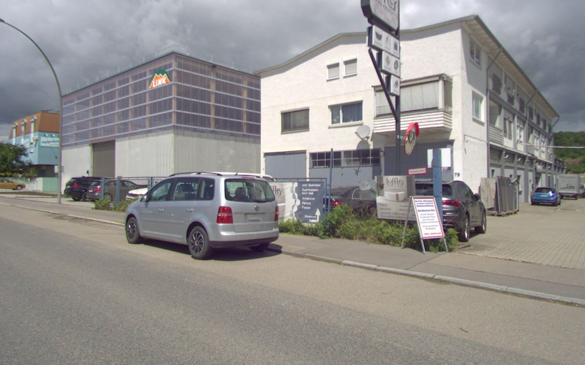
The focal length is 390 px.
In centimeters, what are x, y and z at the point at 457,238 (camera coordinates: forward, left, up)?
(810, -343, -113)

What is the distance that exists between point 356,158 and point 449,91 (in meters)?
7.50

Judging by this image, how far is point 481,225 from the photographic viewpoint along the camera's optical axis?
452 inches

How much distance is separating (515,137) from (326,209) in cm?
2613

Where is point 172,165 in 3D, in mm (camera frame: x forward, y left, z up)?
(33453, 10452, 1424)

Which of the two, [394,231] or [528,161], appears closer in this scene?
[394,231]

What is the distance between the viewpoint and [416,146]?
67.8 ft

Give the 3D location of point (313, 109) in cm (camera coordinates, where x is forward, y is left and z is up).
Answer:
(2510, -137, 466)

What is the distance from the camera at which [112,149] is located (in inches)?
1634

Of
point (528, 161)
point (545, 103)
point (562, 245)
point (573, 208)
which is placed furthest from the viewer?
point (545, 103)

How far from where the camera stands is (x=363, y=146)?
22759mm

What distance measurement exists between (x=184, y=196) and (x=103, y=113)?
39.7 m

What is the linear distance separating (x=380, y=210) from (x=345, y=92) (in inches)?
611

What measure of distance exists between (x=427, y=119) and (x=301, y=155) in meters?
9.16

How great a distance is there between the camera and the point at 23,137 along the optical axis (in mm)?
61727

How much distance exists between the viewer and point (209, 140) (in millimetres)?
36210

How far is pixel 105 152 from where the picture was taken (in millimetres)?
42973

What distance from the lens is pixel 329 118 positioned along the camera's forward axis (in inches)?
960

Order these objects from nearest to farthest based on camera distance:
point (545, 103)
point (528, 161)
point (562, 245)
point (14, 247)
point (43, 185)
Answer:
point (14, 247) → point (562, 245) → point (528, 161) → point (545, 103) → point (43, 185)

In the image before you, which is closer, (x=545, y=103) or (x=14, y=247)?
(x=14, y=247)

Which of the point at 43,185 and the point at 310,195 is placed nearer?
the point at 310,195

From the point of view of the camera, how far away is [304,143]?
84.0 feet

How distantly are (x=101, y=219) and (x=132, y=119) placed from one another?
1002 inches
